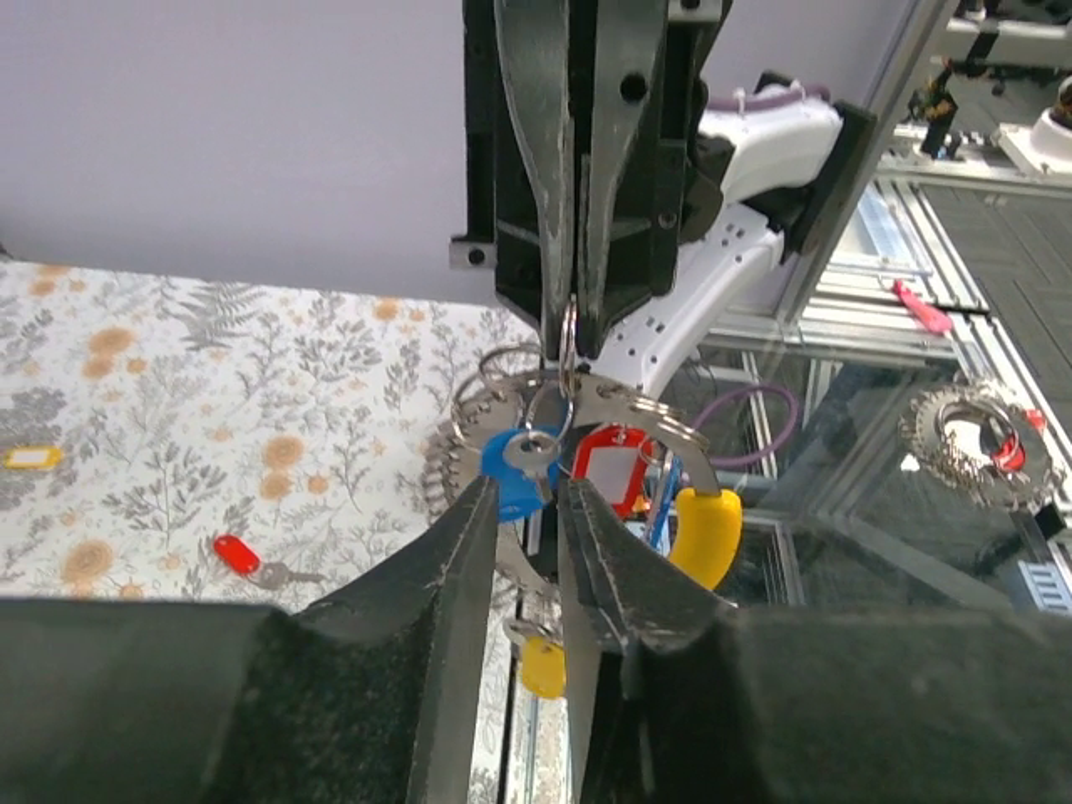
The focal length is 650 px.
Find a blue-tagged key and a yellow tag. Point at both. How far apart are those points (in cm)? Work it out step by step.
Blue-tagged key: at (520, 459), depth ~ 15.9 cm
Yellow tag: at (42, 453), depth ~ 61.4 cm
Gap across the image ~ 47.0 cm
Depth gap = 61.4 - 15.9 = 45.5 cm
Total distance = sqrt(gap across the image**2 + depth gap**2) = sqrt(47.0**2 + 45.5**2) = 65.4 cm
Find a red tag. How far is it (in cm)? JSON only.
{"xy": [231, 551], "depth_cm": 55.5}
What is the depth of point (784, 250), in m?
0.54
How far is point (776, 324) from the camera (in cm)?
82.0
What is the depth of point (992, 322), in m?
0.86
